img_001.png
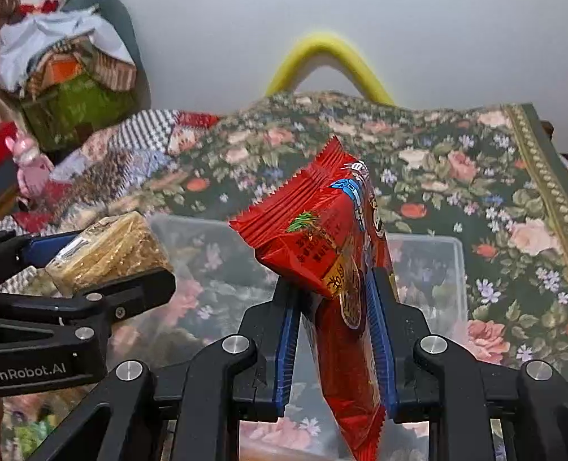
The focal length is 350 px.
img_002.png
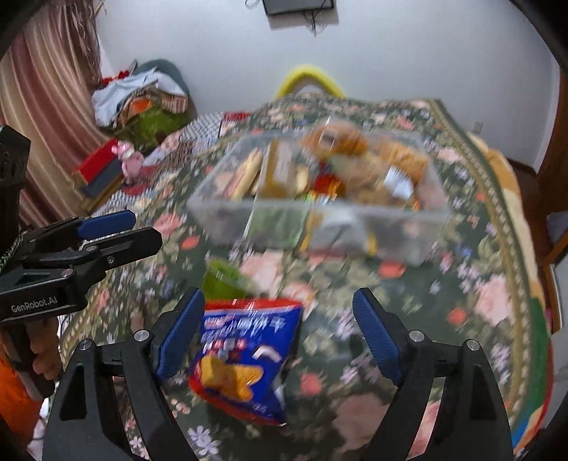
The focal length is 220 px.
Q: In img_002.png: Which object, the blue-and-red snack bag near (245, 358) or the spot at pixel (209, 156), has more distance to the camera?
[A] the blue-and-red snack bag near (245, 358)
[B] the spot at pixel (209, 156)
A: B
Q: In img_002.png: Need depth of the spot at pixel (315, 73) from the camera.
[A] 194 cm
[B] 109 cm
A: B
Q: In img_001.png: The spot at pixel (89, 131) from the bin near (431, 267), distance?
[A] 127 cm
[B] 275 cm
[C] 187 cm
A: A
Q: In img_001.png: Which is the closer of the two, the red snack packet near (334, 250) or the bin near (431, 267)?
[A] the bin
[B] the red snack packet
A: B
